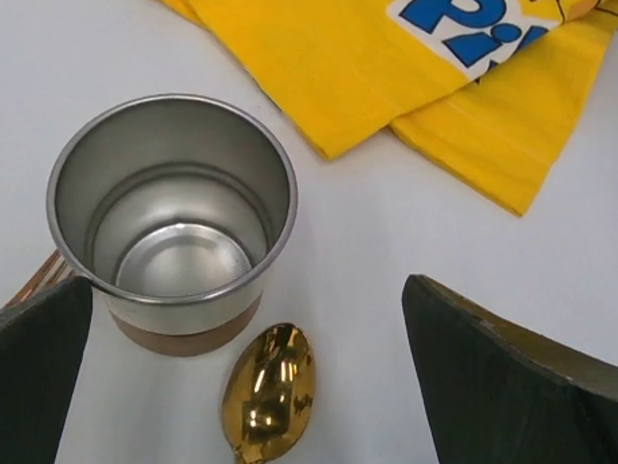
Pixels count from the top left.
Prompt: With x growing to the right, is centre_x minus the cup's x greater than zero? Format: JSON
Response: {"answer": "yes"}

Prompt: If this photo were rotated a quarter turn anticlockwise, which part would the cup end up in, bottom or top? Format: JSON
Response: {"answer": "bottom"}

